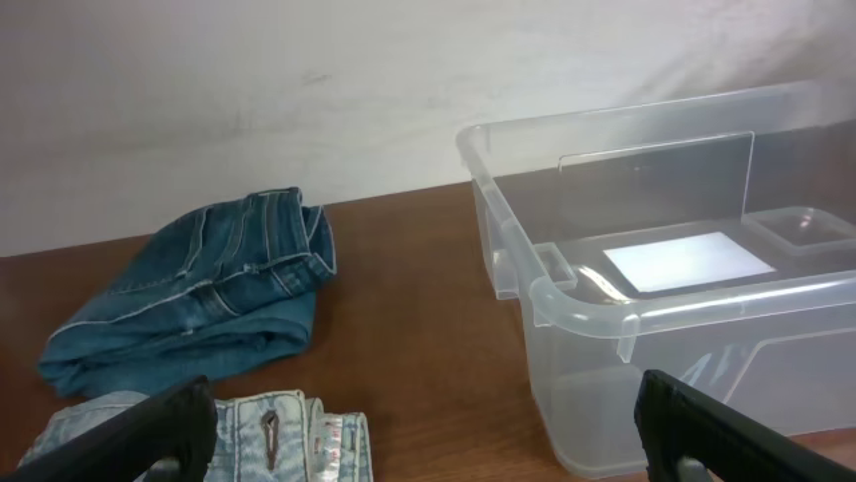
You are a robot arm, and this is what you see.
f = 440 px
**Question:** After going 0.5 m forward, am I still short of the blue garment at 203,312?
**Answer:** nope

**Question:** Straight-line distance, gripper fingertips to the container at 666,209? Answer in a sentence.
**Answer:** Distance from the claw tips to the container is estimated at 0.432 m.

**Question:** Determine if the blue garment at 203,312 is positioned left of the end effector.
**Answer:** yep

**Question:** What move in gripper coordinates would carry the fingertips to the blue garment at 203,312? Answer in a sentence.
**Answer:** In the end effector's own frame, reaching the blue garment at 203,312 takes a move of 0.178 m to the left, 0.128 m down and 0.211 m forward.

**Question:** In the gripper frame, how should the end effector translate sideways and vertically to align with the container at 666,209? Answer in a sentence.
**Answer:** In the gripper frame, pointing the fingers straight at the container at 666,209 calls for a shift of 0.244 m to the right and 0.094 m down.

